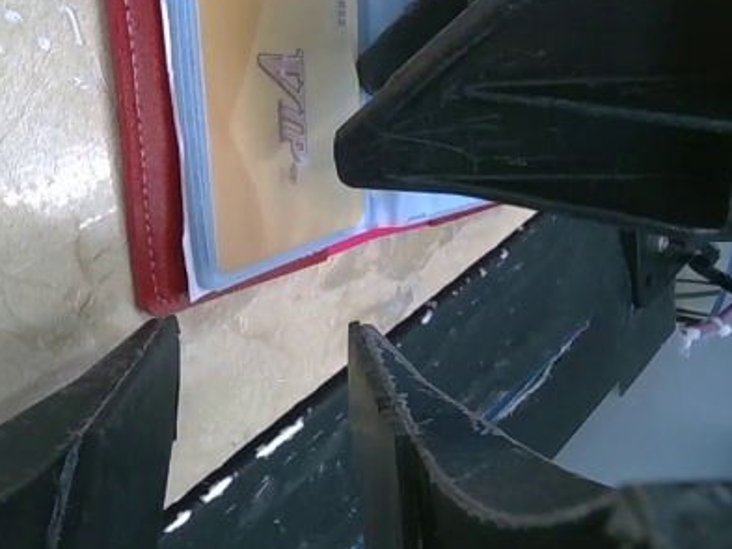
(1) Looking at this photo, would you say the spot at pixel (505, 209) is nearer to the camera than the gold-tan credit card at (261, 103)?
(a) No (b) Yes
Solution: a
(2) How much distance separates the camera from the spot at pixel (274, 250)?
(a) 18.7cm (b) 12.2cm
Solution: a
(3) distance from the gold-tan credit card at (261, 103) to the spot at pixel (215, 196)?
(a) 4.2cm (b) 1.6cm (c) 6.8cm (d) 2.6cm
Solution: d
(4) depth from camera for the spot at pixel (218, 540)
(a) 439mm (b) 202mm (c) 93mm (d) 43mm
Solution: b
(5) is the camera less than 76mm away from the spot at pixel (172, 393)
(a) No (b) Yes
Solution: a
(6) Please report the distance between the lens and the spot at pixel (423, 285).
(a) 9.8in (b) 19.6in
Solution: a
